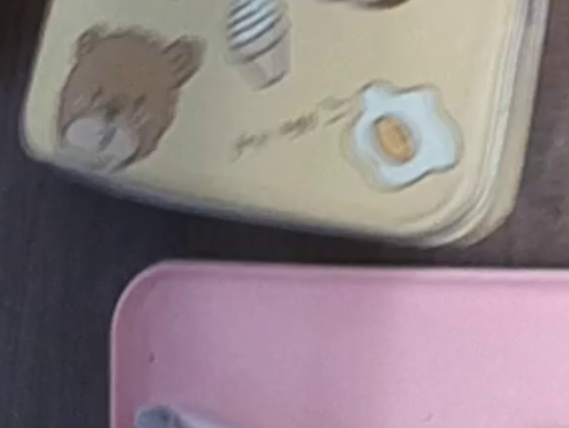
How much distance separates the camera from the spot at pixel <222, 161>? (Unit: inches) 8.3 inches
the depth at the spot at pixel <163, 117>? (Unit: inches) 8.9 inches
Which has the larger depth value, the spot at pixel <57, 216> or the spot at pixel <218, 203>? The spot at pixel <57, 216>
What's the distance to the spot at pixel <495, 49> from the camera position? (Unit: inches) 6.9 inches
